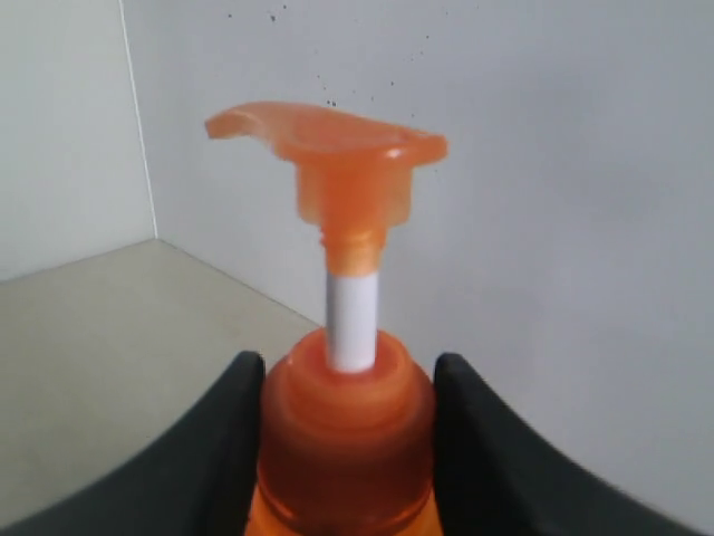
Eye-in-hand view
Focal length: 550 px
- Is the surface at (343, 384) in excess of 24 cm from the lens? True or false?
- False
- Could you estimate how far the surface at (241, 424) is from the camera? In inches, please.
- ~3.5 in
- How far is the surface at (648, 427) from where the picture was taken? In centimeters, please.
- ~48.5 cm
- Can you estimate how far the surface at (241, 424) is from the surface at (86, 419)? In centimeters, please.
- ~64.2 cm
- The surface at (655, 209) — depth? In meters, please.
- ~0.429 m
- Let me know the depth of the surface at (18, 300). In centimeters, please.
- ~91.6 cm
